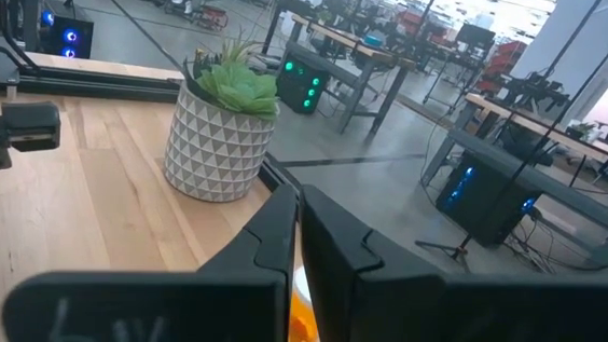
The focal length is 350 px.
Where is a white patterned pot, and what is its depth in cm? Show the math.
Location: (218, 141)
Edge pixels: (170, 133), (259, 165)
Size in pixels = √((259 − 170)² + (165 − 133)²) = 95 px
True size ≈ 12.0 cm
Distance from the camera = focal length × true size / size in pixels = 350 × 12.0 / 95 = 44.2 cm
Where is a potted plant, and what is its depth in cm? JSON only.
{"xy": [228, 110], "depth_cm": 40.1}
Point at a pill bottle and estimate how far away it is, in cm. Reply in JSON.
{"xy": [302, 318], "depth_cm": 31.8}
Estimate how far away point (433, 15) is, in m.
4.273
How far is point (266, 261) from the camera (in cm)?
6.1
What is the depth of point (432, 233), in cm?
248.2
